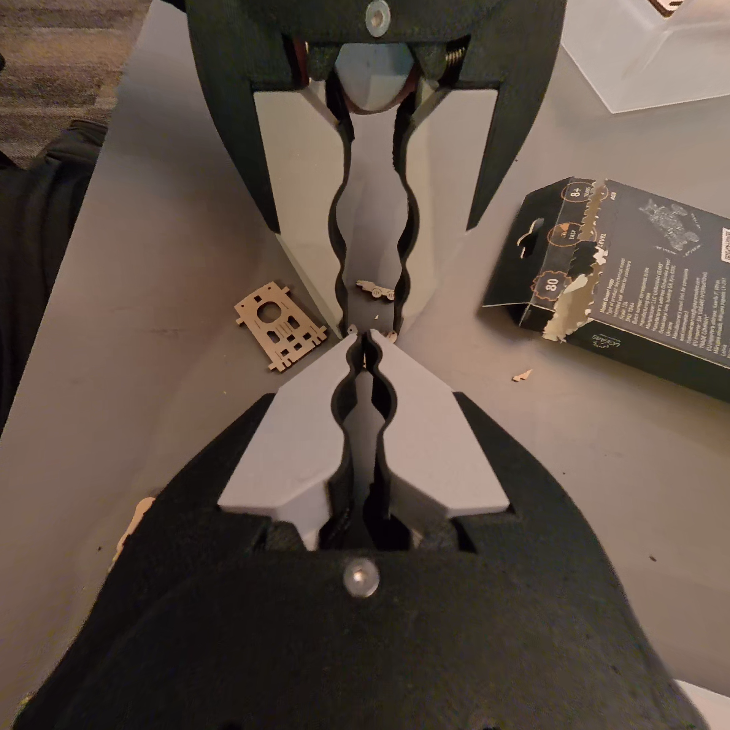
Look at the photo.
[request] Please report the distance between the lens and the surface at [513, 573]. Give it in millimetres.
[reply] 50 mm
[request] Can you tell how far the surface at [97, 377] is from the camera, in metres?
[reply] 0.160 m
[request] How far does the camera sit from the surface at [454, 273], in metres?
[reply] 0.186 m
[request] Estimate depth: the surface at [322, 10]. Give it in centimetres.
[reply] 7.2 cm
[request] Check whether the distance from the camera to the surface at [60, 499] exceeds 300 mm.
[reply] No
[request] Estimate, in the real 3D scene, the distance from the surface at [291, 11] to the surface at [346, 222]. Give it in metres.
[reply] 0.124 m
